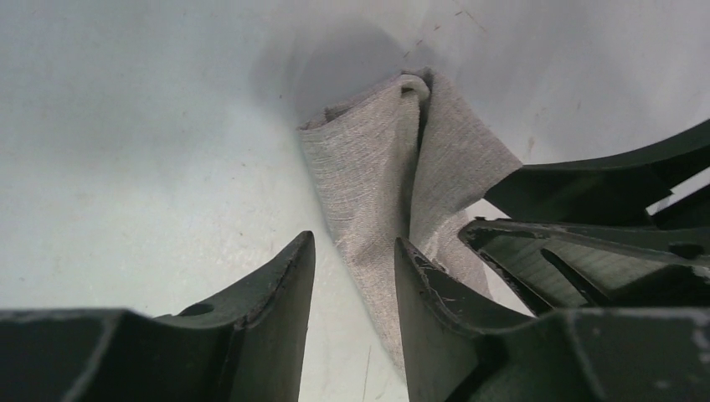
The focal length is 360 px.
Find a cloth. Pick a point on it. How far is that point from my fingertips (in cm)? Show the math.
Where the fingertips would meet: pixel (353, 245), depth ≈ 14.9 cm
Cloth: pixel (408, 158), depth ≈ 20.7 cm
Forward = object depth - fingertip depth = 20.7 - 14.9 = 5.8 cm
Right of the fingertips ≈ 3.1 cm
Down from the fingertips ≈ -4.3 cm
Total distance = sqrt(forward^2 + right^2 + down^2) = sqrt(5.8^2 + 3.1^2 + (-4.3)^2) = 7.9 cm
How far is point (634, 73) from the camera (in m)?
0.362
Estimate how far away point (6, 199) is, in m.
0.131
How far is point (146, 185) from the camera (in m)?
0.155
